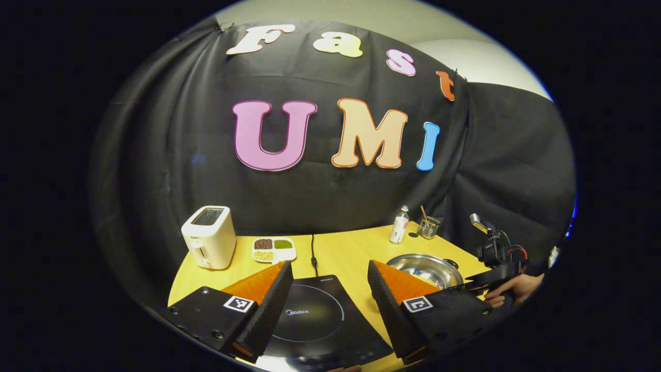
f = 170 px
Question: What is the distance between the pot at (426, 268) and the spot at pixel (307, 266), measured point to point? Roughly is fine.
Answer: roughly 38 cm

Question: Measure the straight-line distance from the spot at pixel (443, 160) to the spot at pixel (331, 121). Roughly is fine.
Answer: Roughly 67 cm.

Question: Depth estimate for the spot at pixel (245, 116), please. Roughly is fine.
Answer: It's about 47 cm away.

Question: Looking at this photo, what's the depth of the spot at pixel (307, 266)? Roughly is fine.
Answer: The spot at pixel (307, 266) sits about 46 cm away.

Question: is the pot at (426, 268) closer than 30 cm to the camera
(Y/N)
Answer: N

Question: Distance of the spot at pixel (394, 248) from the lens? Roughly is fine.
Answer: Its depth is about 59 cm.

